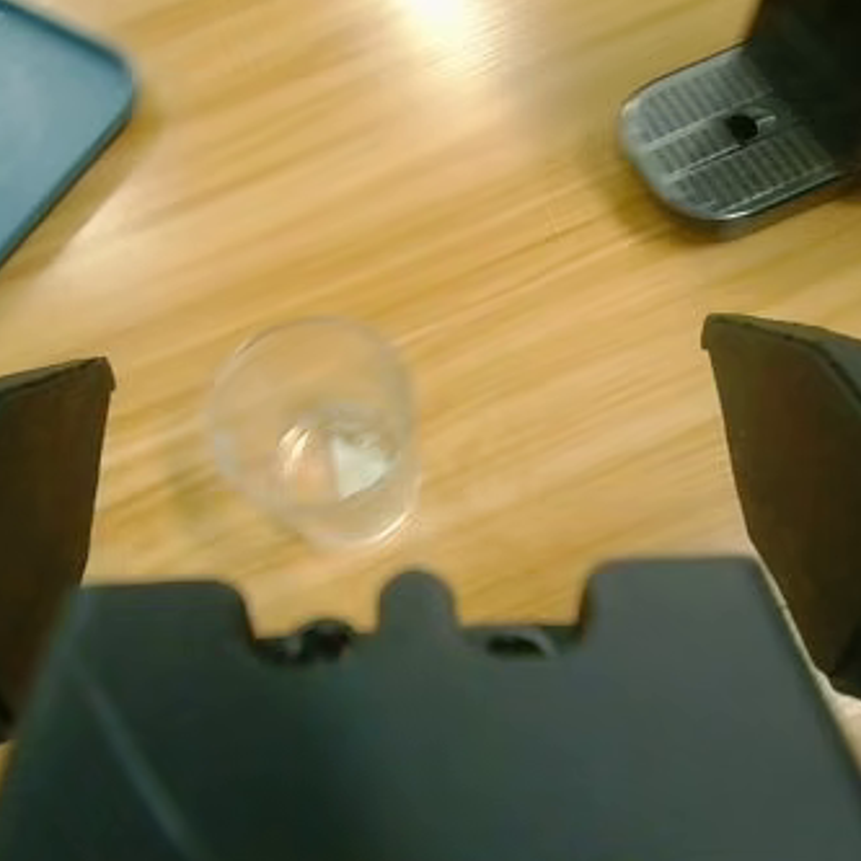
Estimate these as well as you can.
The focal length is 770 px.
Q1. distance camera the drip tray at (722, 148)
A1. 347 millimetres, roughly.

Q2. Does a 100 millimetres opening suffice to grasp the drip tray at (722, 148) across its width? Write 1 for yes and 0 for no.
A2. 1

